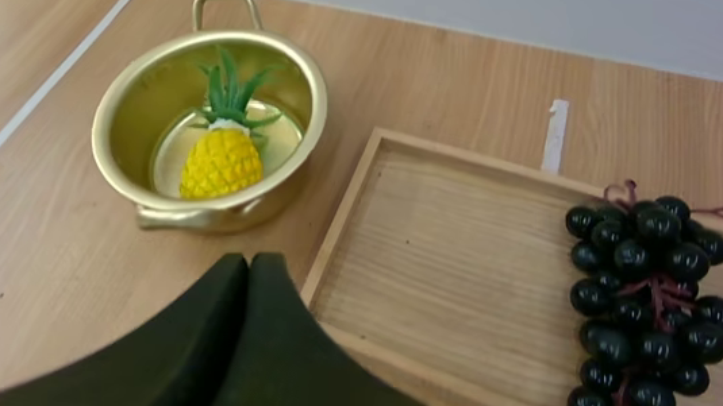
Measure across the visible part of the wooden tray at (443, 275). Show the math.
Real size ≈ 15.4 cm
Opposite edges: (325, 236), (580, 317)
Size in pixels = √((580 − 325)² + (317 − 236)²) = 268 px
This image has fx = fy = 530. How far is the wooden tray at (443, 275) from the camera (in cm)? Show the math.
Distance from the camera = focal length × real size / size in pixels = 530 × 15.4 / 268 = 30.5 cm
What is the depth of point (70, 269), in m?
0.349
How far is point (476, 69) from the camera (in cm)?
41.8
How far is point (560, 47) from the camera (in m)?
0.460
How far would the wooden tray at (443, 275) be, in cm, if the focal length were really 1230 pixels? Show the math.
Distance from the camera = focal length × real size / size in pixels = 1230 × 15.4 / 268 = 70.7 cm
